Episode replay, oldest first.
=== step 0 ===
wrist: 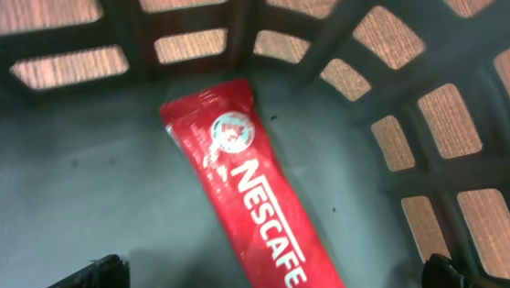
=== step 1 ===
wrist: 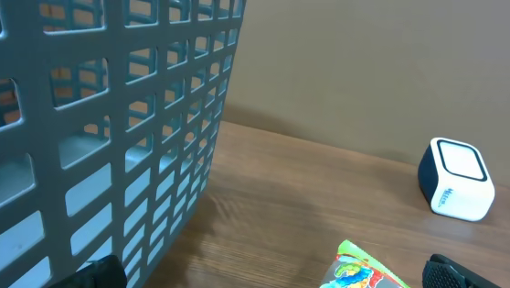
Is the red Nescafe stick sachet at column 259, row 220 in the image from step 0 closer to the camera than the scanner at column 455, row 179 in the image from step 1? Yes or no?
Yes

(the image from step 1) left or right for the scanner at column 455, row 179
Right

